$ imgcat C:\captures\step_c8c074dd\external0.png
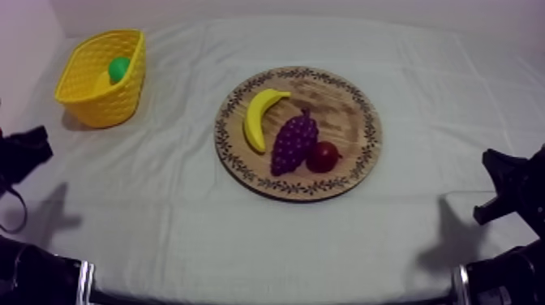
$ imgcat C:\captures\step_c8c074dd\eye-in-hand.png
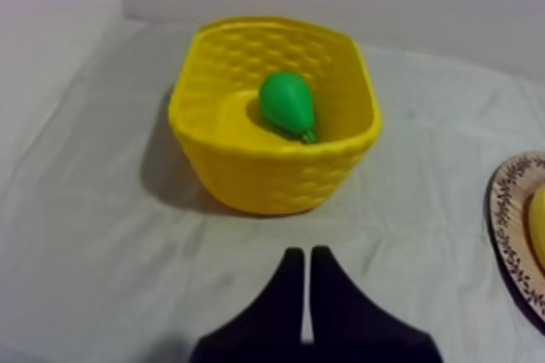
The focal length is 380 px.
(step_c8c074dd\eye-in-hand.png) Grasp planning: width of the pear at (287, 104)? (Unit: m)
0.06m
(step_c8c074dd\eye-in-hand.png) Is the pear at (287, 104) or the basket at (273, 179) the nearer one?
the basket
